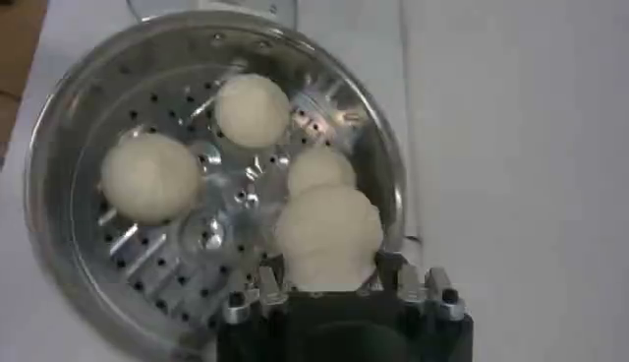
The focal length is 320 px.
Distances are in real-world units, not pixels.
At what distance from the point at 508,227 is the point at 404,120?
28.6 cm

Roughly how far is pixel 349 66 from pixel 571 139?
1.252 feet

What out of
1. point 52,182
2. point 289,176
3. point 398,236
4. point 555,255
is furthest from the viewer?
point 555,255

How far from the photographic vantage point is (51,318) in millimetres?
352

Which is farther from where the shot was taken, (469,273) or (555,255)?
(469,273)

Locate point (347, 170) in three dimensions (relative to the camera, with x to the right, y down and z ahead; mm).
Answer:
(31, -15, 323)

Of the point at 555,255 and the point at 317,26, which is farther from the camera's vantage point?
the point at 317,26

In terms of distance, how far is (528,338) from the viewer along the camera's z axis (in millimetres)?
382

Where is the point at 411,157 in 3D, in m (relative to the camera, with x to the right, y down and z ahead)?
(0.180, -0.053, 0.612)

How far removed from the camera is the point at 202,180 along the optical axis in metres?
0.308

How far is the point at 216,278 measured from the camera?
291mm

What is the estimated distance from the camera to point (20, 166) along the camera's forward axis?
0.379 m

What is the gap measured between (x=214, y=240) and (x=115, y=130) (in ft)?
0.438

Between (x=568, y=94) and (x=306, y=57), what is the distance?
31.9cm

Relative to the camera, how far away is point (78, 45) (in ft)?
1.444

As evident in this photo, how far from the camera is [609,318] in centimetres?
31.6

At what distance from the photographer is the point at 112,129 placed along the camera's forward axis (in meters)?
0.286

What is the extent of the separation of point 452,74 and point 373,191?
13.72 inches

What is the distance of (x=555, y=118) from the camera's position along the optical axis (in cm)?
39.0

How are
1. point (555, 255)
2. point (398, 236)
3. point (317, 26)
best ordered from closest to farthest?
1. point (398, 236)
2. point (555, 255)
3. point (317, 26)

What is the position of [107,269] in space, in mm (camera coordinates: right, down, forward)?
(-169, 67, 256)

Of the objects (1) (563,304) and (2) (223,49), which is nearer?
(2) (223,49)

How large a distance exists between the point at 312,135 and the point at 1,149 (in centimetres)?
113.0
